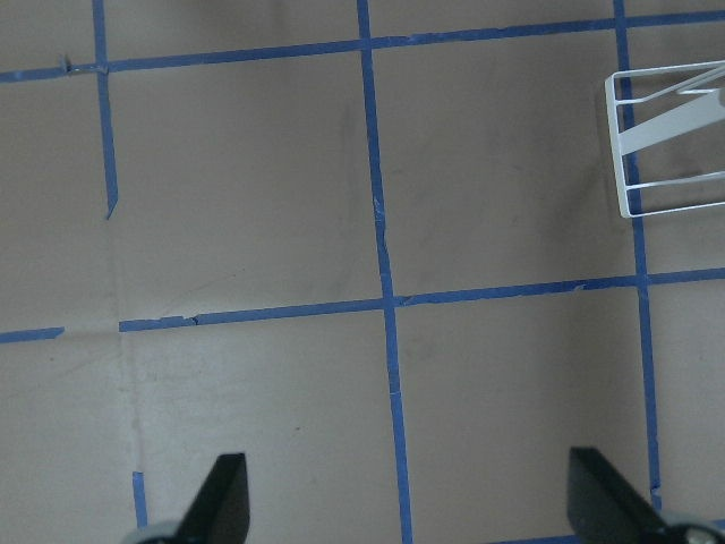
From the viewpoint of this photo, point (425, 133) is 49 cm away.
From the viewpoint of this photo, point (670, 186) is 49 cm away.
From the viewpoint of this photo, point (509, 26) is 49 cm away.
